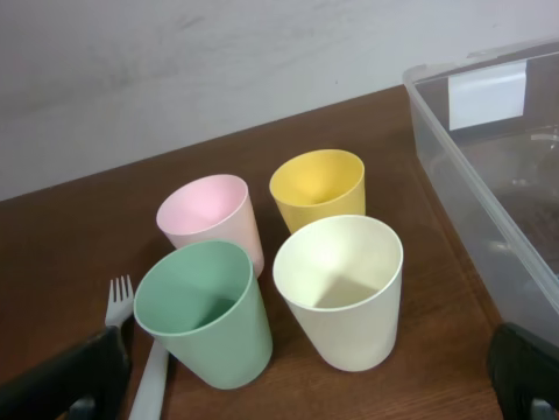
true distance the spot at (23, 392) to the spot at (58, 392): 8 millimeters
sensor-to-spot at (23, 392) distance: 67 millimeters
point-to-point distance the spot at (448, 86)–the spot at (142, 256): 374 millimeters
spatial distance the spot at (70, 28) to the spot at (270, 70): 266 millimeters
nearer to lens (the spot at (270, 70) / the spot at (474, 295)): the spot at (474, 295)
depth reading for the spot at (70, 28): 515 millimeters
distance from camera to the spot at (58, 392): 74 millimeters
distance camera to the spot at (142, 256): 425 millimeters
